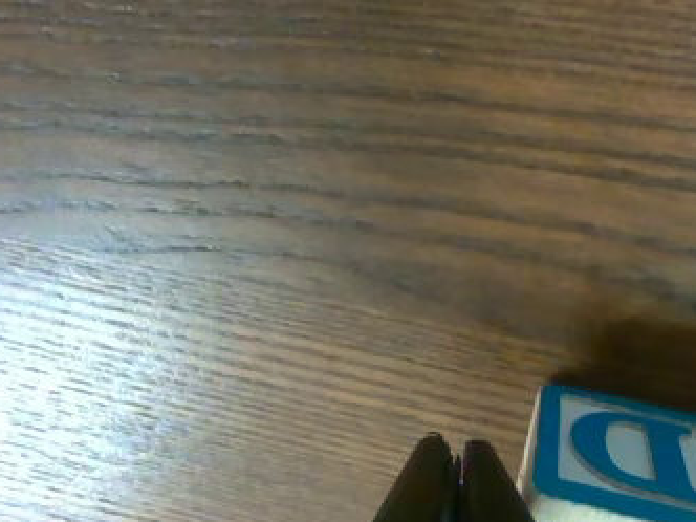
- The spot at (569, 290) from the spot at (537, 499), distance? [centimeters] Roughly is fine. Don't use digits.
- Three centimetres.
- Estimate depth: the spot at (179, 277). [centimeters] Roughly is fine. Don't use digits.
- Thirteen centimetres.
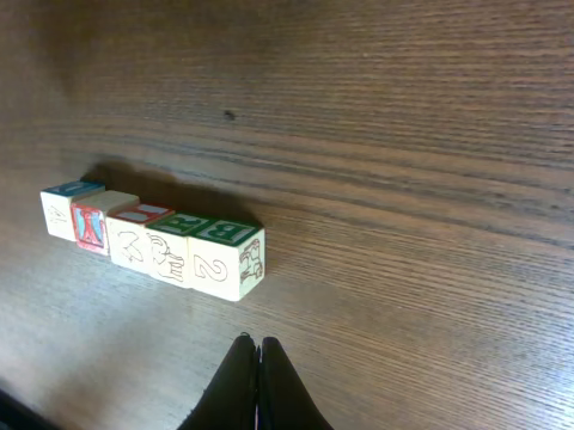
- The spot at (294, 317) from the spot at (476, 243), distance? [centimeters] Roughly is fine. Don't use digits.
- Ten centimetres.
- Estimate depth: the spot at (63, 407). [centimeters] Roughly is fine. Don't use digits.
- Thirty-nine centimetres.
